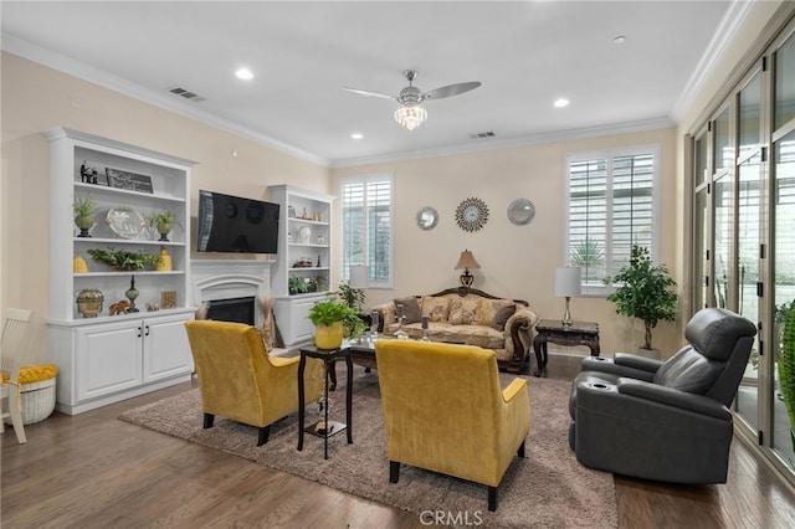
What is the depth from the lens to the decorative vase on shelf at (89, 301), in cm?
386.6
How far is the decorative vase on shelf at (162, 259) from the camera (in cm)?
457.0
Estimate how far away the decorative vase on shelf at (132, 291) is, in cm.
424.6
